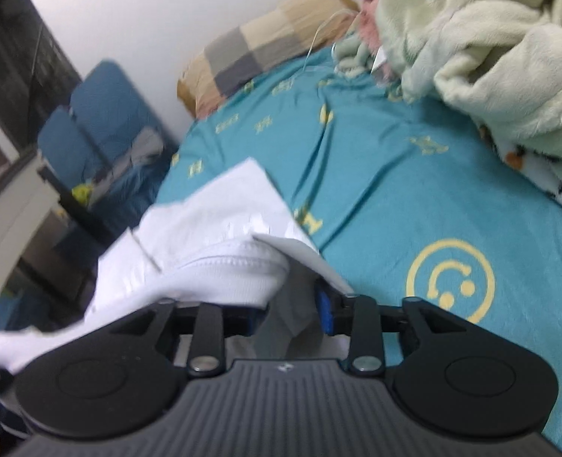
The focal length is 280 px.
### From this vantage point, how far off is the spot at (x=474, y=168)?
Roughly 10.0 inches from the viewpoint.

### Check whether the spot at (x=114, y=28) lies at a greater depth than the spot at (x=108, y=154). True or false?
False.

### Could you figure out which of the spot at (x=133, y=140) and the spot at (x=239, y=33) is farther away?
Farther: the spot at (x=133, y=140)

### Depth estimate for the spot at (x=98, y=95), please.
It's about 41.1 inches away.

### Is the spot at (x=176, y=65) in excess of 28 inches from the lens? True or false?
True.

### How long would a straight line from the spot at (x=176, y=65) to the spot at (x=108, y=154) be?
That's roughly 22.4 inches.

